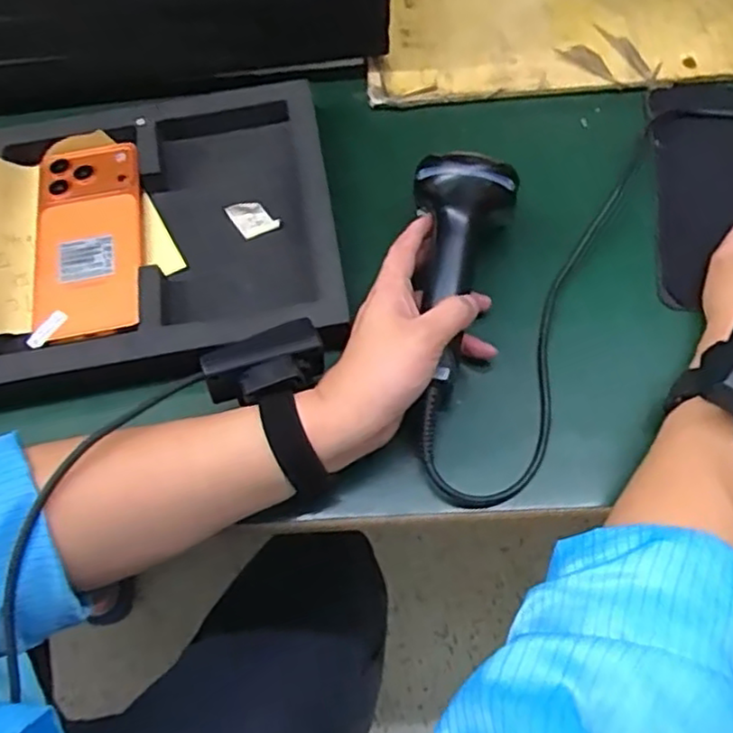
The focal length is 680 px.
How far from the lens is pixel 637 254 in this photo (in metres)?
0.472

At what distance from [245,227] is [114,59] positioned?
179 mm

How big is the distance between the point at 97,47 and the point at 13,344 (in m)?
0.233

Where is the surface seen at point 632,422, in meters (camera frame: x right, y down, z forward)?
(0.167, 0.035, 0.426)

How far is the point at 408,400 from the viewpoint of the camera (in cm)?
37.2

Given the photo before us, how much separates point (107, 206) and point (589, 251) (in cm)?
34.9

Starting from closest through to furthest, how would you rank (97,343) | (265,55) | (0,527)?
(0,527)
(97,343)
(265,55)

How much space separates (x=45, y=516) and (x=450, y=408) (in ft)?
0.786

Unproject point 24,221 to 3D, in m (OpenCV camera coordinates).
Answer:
(-0.255, -0.108, 0.506)

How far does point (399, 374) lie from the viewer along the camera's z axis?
0.367 meters

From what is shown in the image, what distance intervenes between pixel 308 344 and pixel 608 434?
195mm

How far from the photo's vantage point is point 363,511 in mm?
414

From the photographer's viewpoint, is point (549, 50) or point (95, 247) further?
point (549, 50)

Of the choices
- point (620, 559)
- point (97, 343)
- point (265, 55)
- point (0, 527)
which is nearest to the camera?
point (620, 559)

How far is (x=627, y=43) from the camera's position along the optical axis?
0.547 m

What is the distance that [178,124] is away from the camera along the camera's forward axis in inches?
20.69

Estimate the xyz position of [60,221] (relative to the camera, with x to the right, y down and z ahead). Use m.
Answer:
(-0.225, -0.107, 0.500)

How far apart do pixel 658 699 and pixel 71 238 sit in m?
0.455

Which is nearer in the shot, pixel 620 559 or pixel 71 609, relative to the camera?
pixel 620 559

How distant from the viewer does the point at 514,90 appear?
54.4 cm

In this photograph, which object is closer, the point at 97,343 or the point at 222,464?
the point at 222,464

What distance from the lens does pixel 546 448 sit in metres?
0.423

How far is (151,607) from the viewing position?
1127mm
